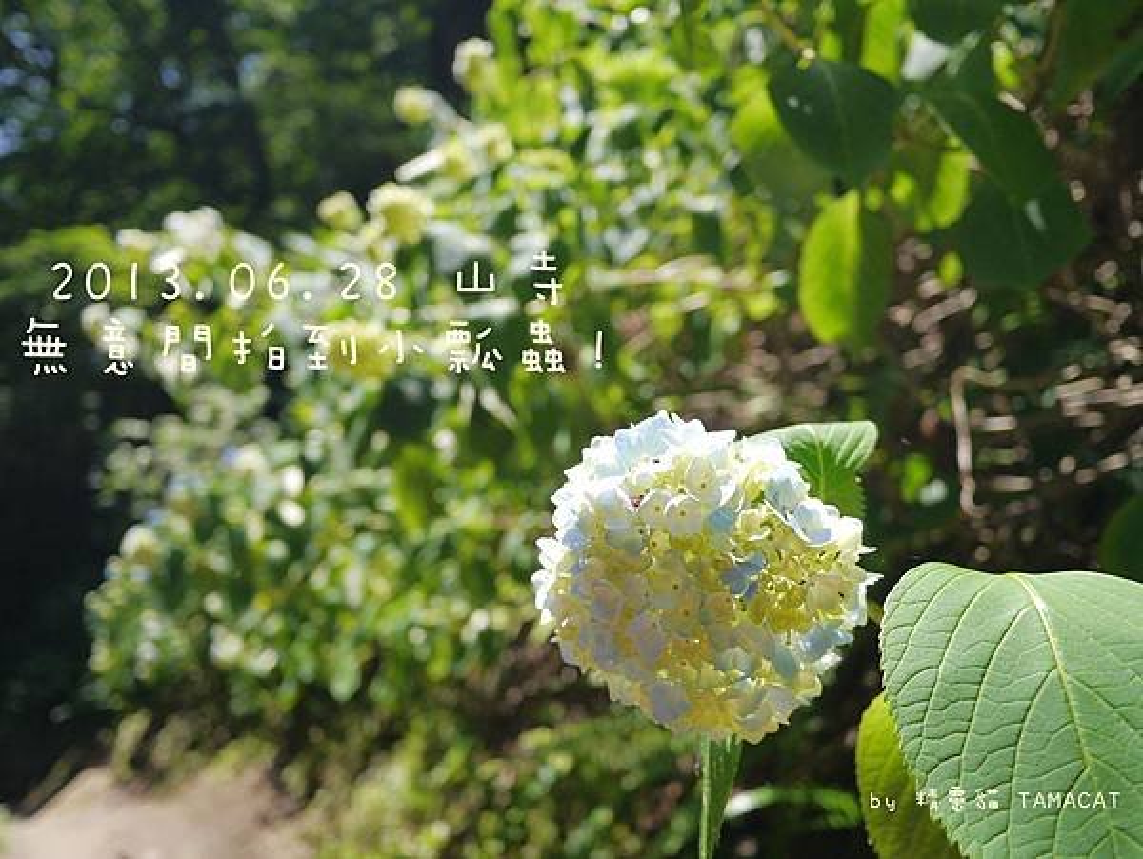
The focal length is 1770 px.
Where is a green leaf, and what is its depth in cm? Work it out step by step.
Location: (846, 271)
Opposite edges: (841, 341), (852, 191)
Apparent size = sqrt((852 - 841)^2 + (341 - 191)^2) = 150 px
Physical size: about 10.0 cm
Distance from the camera = focal length * physical size / apparent size = 1770 * 10.0 / 150 = 118.0 cm
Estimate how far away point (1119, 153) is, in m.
1.308
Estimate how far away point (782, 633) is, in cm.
74.4
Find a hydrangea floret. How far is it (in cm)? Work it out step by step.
Location: (701, 576)
Opposite edges: (568, 477), (823, 671)
Apparent size = sqrt((823 - 568)^2 + (671 - 477)^2) = 320 px
Physical size: about 13.5 cm
Distance from the camera = focal length * physical size / apparent size = 1770 * 13.5 / 320 = 74.7 cm
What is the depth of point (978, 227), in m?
1.104
